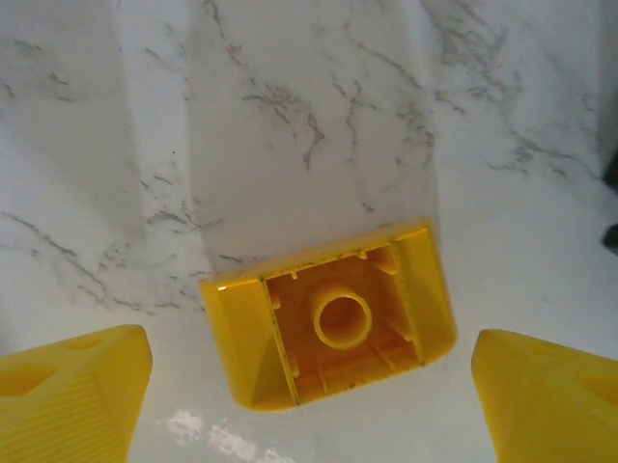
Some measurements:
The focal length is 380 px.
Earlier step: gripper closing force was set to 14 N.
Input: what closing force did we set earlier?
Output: 14 N
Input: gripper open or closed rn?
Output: It's open, with the fingers well apart.
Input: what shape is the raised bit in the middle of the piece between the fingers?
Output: It's a round, hollow tube.
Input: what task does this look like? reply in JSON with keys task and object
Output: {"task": "picking up", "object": "yellow plastic brick"}
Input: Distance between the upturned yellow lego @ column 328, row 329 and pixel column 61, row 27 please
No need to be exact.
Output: 4 inches
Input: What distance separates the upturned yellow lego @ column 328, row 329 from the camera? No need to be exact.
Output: 4 inches
